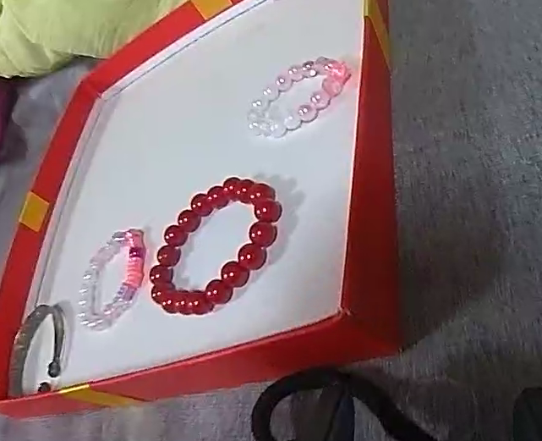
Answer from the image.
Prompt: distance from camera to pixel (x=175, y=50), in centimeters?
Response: 36.8

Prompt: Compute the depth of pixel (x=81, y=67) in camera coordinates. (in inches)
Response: 19.4

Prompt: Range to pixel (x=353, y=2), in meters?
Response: 0.259

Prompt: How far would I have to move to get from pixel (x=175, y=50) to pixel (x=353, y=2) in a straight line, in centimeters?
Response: 15.7

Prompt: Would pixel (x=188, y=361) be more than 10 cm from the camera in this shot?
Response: Yes

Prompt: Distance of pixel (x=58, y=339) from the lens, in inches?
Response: 10.5

